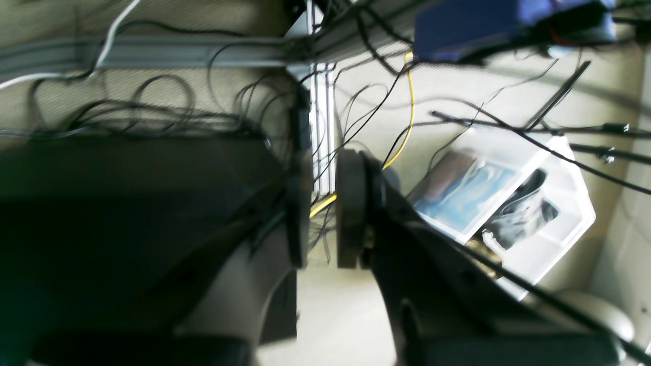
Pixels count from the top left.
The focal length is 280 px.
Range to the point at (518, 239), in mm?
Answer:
822
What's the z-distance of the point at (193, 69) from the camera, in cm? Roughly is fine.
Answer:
66
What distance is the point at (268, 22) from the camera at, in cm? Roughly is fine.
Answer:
64
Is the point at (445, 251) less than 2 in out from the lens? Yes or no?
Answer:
No.
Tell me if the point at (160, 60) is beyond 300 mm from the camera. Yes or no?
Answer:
Yes.
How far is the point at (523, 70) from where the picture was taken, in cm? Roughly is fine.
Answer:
95
